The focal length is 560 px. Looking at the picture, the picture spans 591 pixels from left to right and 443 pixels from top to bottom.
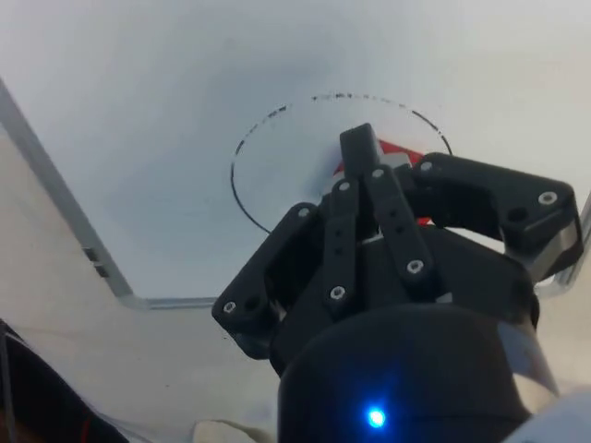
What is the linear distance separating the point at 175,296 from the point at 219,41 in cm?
27.4

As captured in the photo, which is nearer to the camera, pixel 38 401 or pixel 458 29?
pixel 458 29

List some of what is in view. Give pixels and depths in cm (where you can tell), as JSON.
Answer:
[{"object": "circle", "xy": [242, 151], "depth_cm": 38.1}, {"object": "cube", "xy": [404, 151]}]

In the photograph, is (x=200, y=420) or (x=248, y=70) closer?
(x=248, y=70)

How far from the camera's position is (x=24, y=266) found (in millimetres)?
511

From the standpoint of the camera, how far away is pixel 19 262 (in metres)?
0.507

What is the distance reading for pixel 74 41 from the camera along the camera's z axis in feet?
1.065

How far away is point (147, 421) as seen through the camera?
79.3cm

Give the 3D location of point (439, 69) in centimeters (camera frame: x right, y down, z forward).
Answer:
(8.1, -9.3, 32.4)

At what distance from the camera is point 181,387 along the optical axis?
699 mm

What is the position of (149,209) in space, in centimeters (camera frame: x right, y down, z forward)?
(-11.4, -1.7, 43.3)

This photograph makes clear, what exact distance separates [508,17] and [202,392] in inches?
22.38

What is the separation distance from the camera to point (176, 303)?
53.0 cm

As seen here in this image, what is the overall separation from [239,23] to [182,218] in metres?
0.175

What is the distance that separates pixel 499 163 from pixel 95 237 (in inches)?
12.38

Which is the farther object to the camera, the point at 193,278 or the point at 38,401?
the point at 38,401

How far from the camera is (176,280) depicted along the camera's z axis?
1.649 feet

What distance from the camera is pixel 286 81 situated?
0.336 meters
